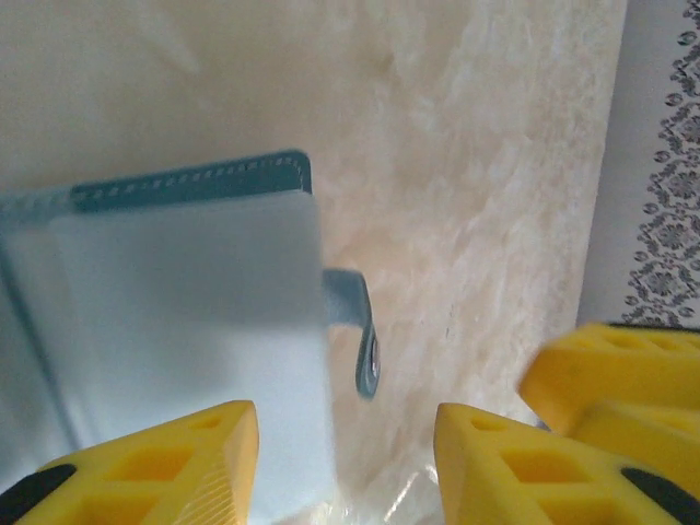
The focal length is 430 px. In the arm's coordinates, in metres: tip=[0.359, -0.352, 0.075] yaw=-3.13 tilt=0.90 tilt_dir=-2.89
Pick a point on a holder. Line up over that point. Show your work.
Holder: pixel (187, 317)
Going straight down, the gripper lands at: (234, 365)
Offset right in the image ≈ -0.012 m
Offset up in the image ≈ 0.017 m
Image right, in the arm's axes = (cos(yaw), sin(yaw)) = (cos(-3.13), sin(-3.13)) = (-1.000, -0.012)
Image up, in the arm's axes = (-sin(yaw), cos(yaw)) = (0.012, -1.000)
Move = offset right · image right + offset up · image up = -0.012 · (-1.000, -0.012) + 0.017 · (0.012, -1.000) = (0.012, -0.017) m
New position = tip + move = (0.359, -0.352) + (0.012, -0.017) = (0.371, -0.369) m
Length of the move = √(0.012² + (-0.017)²) = 0.021 m
Already lined up (within 0.02 m)? 0.021 ≥ 0.02, so no
